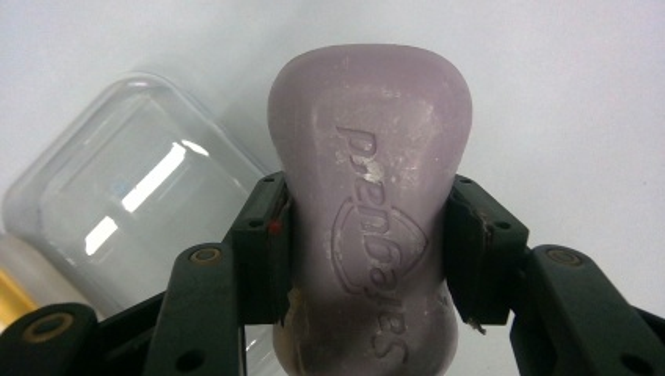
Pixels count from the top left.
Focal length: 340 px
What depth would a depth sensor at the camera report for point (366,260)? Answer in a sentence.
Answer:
In this image, the depth of point (366,260) is roughly 7.2 cm.
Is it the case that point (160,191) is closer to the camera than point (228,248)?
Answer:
No.
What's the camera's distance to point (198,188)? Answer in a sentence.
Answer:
Point (198,188) has a depth from the camera of 15.9 cm.
